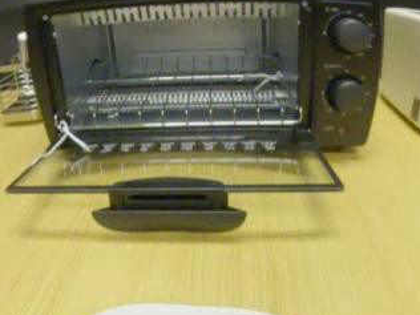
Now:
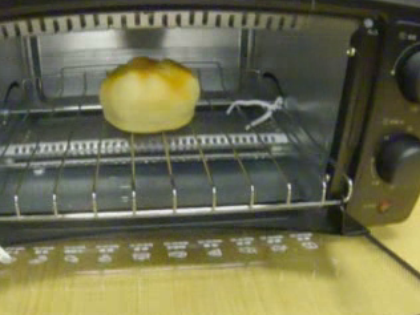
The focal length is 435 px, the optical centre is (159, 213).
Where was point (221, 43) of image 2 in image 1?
[246, 36]
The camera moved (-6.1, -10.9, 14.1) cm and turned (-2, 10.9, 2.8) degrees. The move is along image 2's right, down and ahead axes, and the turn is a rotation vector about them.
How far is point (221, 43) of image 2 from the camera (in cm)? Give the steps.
In image 1: (246, 36)
Lens distortion: too large to triangulate
Depth by eye ≈ 39.4 cm
